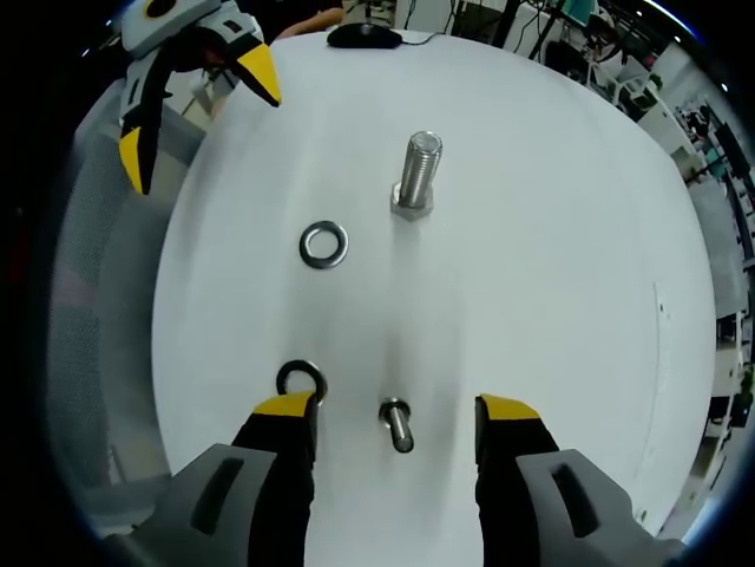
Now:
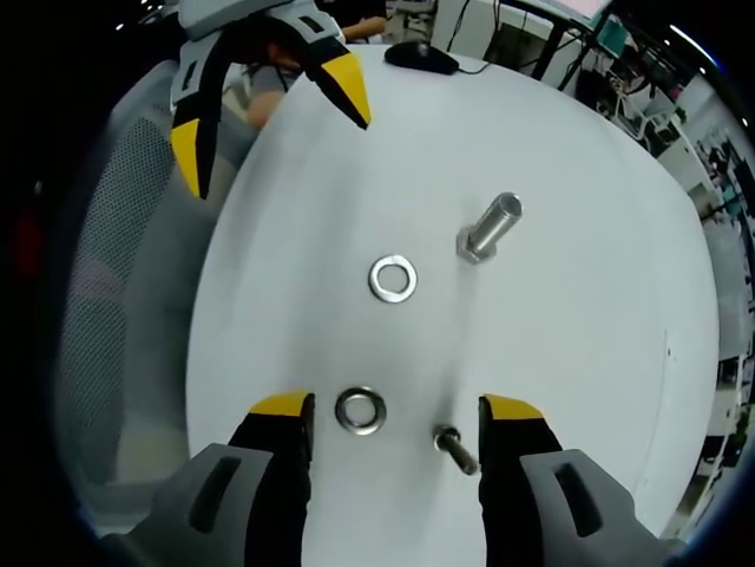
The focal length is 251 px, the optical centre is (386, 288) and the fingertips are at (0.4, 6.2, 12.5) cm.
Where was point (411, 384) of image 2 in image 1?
[351, 354]
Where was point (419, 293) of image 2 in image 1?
[352, 255]
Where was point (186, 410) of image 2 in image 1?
[156, 405]
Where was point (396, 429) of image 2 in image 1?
[341, 404]
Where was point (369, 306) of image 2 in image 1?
[304, 274]
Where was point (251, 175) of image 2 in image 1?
[201, 170]
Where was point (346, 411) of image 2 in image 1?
[287, 387]
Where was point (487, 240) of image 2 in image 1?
[417, 190]
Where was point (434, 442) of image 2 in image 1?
[381, 417]
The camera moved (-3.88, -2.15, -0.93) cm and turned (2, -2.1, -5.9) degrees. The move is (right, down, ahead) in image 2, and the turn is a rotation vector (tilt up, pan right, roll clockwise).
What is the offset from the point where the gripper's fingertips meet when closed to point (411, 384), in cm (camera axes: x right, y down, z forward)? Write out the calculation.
In image 1: (351, 354)
Lens distortion: small
Without the rotation = (351, 354) rotated by (-2, 2.1, 5.9) degrees = (353, 360)
Parallax in x = 353 - 411 = -58 px
Pixels from centre = 353 - 386 = -33 px
Depth = (focal length × move right - pixels from centre × move ahead) / parallax = (251 × (-3.88) - (-33) × (-0.93)) / (-58) = (-973.88 - 30.69) / (-58) = -1004.57 / (-58) = 17.3 cm
Right of the camera ≈ 1.8 cm
Down from the camera ≈ 6.9 cm
From the fingertips = (right, down, depth) - fingertips = (1.8, 6.9, 17.3) - (0.4, 6.2, 12.5) = (1.4, 0.7, 4.8) cm
Is that point where the fingertips would close? no
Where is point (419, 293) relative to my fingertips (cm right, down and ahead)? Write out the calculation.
In image 1: (352, 255)
Lens distortion: small
Without the rotation = (352, 255) rotated by (-2, 2.1, 5.9) degrees = (365, 261)
Parallax in x = 365 - 419 = -54 px
Pixels from centre = 365 - 386 = -21 px
Depth = (focal length × move right - pixels from centre × move ahead) / parallax = (251 × (-3.88) - (-21) × (-0.93)) / (-54) = (-973.88 - 19.53) / (-54) = -993.41 / (-54) = 18.4 cm
Right of the camera = (x - centre x) × depth / focal length = (419 - 386) × 18.4 / 251 = 2.4 cm
Down from the camera = (y - centre y) × depth / focal length = (293 - 288) × 18.4 / 251 = 0.4 cm
From the fingertips = (right, down, depth) - fingertips = (2.4, 0.4, 18.4) - (0.4, 6.2, 12.5) = (2.0, -5.8, 5.9) cm
Is that point where the fingertips would close? no
